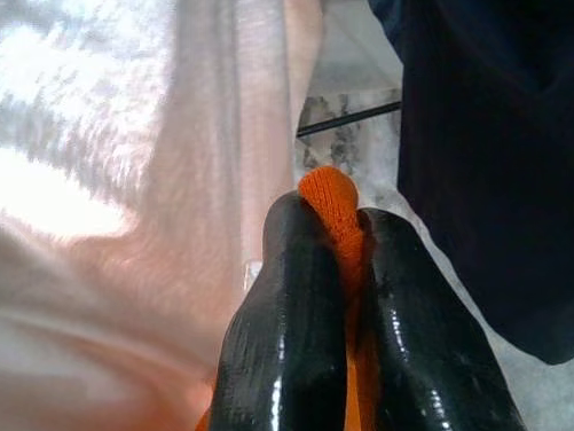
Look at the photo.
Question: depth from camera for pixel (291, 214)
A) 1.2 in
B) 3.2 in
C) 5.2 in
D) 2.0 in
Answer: B) 3.2 in

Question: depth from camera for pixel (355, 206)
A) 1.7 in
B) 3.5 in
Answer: B) 3.5 in

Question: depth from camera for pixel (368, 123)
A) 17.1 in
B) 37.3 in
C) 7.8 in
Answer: B) 37.3 in

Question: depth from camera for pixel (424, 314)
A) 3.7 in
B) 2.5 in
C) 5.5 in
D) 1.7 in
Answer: B) 2.5 in

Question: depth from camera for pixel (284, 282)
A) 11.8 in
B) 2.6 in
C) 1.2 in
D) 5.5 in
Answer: B) 2.6 in

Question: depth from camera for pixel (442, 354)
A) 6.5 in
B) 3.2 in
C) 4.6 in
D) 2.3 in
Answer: D) 2.3 in

